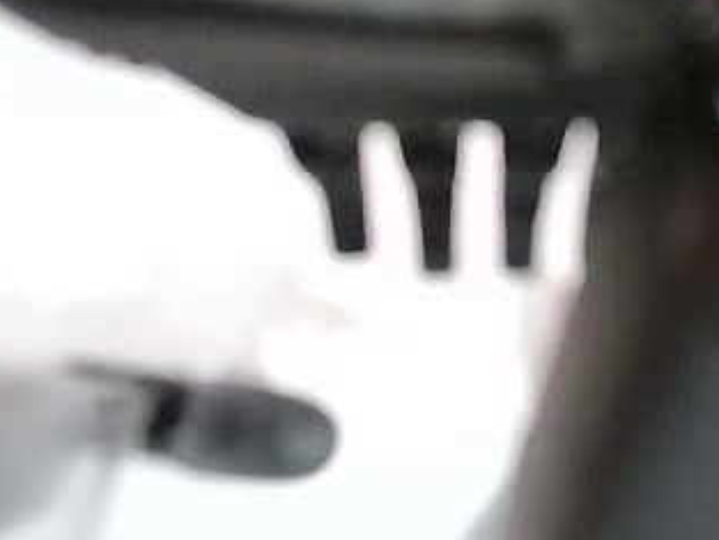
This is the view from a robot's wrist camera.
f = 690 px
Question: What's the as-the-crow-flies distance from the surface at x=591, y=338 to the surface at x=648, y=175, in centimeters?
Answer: roughly 1.7 centimeters

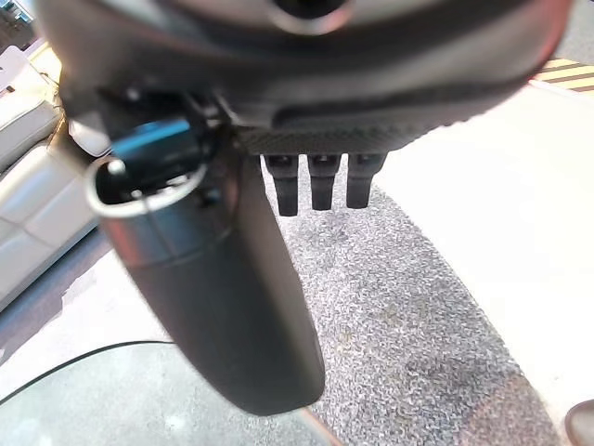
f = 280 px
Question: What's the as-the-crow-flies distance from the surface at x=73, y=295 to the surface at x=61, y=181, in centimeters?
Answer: roughly 37.0 centimeters

